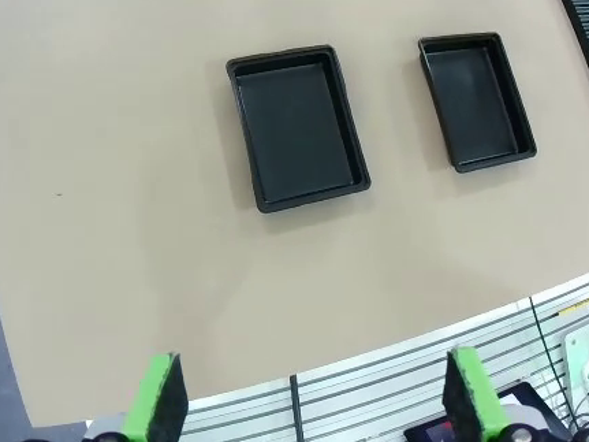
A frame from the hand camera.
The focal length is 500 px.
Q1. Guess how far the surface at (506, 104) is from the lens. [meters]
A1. 0.653 m

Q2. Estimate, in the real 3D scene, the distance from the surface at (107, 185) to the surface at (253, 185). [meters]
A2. 0.178 m

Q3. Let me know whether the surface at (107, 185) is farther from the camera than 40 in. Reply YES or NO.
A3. NO

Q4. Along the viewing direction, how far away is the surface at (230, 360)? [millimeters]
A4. 570 mm

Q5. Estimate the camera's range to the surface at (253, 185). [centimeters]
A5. 56.1 cm

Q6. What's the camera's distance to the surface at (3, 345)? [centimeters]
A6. 131.0 cm

